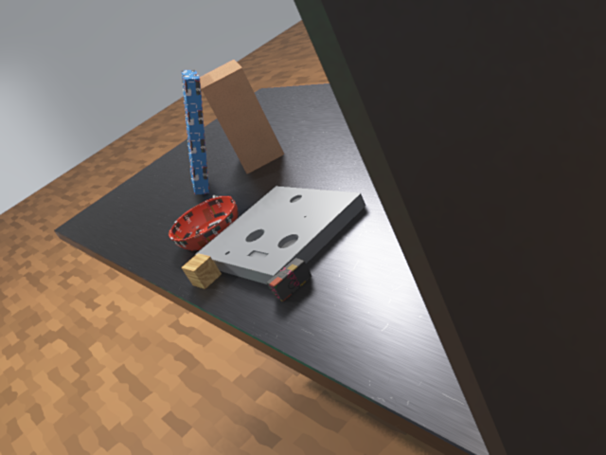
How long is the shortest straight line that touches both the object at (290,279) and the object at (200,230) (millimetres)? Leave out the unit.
242
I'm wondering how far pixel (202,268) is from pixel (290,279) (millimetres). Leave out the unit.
182
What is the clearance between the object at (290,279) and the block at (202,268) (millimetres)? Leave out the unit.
155
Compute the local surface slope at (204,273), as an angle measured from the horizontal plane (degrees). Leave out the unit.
90
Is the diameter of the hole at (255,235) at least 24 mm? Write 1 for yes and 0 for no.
1
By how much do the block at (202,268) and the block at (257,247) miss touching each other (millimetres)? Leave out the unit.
5
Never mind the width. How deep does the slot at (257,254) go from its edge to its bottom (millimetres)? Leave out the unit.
4
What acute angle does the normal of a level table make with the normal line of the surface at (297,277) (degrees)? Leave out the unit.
90
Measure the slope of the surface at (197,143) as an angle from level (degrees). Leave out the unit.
90
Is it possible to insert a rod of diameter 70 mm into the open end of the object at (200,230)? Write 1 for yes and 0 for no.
1
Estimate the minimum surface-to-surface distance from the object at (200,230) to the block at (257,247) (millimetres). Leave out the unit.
11
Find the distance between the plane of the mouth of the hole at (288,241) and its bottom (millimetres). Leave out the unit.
10
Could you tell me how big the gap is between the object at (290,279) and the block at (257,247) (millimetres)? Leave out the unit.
10
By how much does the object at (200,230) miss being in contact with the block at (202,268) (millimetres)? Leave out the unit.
69
